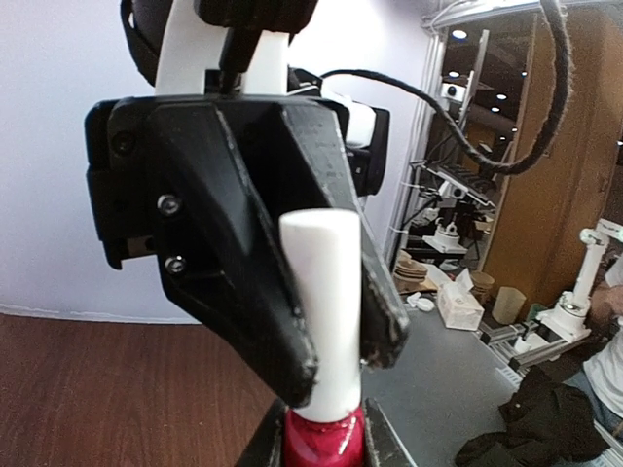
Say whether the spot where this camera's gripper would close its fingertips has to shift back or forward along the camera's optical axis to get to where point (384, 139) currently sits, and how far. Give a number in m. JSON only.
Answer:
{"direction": "forward", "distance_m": 0.375}

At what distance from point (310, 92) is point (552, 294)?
2.911m

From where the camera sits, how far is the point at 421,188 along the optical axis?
0.758 metres

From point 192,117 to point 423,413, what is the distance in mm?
591

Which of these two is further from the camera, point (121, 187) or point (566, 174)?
point (566, 174)

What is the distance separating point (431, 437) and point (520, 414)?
164 millimetres

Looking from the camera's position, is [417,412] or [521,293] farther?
[521,293]

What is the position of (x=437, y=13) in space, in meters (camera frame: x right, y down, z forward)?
(0.260, -0.509, 0.571)

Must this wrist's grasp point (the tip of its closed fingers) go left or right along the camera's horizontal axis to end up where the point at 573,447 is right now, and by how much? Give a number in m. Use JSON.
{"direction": "right", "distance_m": 0.451}

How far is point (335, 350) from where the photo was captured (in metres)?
0.061

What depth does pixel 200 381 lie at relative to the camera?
20.03 inches

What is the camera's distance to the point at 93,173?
0.269ft

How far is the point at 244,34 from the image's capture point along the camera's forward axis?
8.0 cm

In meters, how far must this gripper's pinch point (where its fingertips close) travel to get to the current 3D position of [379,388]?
0.531

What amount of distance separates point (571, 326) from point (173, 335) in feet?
3.502

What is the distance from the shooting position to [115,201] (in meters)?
0.090

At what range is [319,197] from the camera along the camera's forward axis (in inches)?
2.92

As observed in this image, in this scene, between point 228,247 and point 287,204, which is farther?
point 287,204

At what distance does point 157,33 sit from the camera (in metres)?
0.120

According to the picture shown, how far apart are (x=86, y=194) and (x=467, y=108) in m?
0.782

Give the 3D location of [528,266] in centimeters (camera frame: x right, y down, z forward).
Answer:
(173.7, 18.9, 236.6)

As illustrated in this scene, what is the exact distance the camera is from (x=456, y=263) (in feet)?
4.477

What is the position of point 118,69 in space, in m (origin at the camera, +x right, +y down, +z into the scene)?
(-0.378, -0.326, 0.476)

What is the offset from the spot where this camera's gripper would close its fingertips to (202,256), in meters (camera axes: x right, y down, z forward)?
(-0.037, -0.049, 0.002)

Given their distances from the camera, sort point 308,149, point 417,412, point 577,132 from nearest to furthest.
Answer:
point 308,149 → point 417,412 → point 577,132

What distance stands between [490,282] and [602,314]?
203.3cm

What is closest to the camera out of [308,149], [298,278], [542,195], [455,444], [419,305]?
[298,278]
